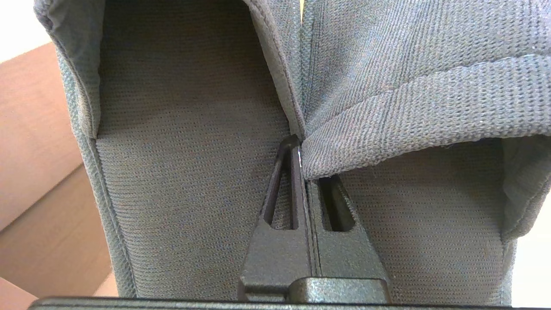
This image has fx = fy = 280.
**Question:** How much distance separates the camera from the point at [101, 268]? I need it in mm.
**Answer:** Close to 735 mm.

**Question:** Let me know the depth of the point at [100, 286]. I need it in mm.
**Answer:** Approximately 702 mm.

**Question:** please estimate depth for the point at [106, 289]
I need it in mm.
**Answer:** 696 mm.

